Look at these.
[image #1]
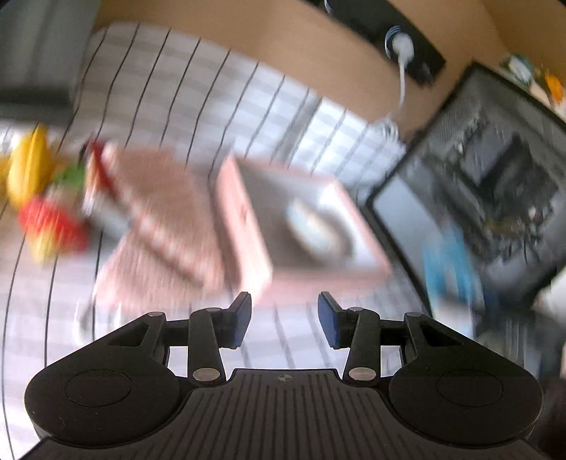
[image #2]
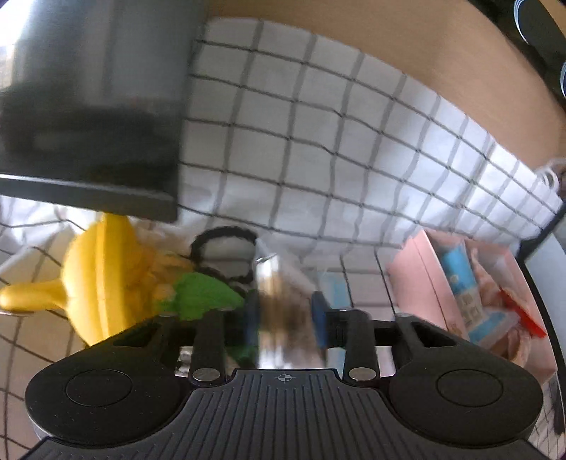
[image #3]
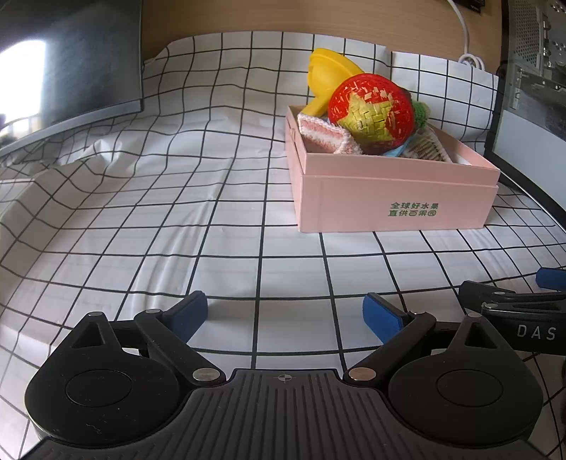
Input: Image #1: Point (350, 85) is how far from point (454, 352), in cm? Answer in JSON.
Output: {"value_cm": 45.1}
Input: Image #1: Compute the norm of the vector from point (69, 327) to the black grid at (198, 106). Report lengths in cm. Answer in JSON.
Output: {"value_cm": 32.1}
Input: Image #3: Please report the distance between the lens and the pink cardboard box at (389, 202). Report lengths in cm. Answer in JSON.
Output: {"value_cm": 20.0}
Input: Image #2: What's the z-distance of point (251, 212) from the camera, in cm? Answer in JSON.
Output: {"value_cm": 20.2}
